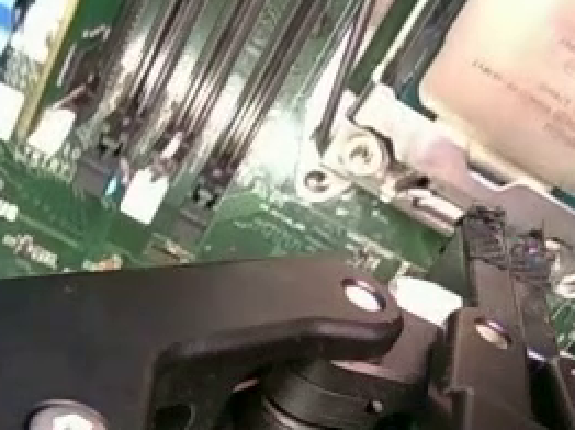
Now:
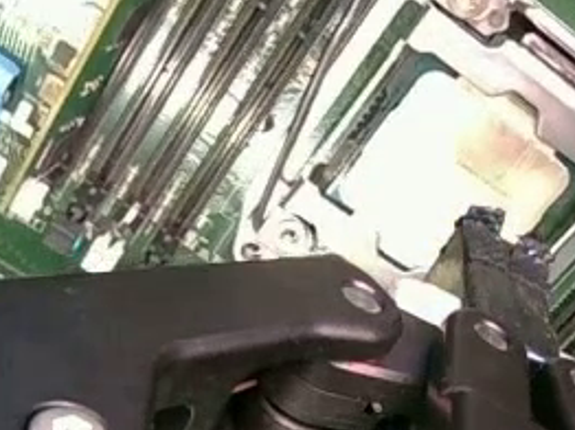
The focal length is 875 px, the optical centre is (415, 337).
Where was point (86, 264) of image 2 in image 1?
[126, 206]
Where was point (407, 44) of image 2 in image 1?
out of view
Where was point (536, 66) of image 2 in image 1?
out of view
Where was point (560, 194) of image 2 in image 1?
out of view
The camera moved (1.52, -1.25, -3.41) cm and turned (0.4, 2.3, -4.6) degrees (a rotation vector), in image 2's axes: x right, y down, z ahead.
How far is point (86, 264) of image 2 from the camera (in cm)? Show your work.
In image 1: (126, 206)
Lens distortion: small
Without the rotation = (126, 206) rotated by (-0.4, -2.3, 4.6) degrees = (98, 186)
Disparity in y = 186 - 264 = -78 px
Pixels from centre = 186 - 337 = -151 px
Depth = (focal length · move down - pixels from centre · move ahead) / disparity = (875 · (-1.25) - (-151) · (-3.41)) / (-78) = (-1093.75 - 514.91) / (-78) = -1608.66 / (-78) = 20.6 cm
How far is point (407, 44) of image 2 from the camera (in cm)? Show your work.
In image 1: out of view, so can't triangulate
Estimated depth ≈ 19.0 cm
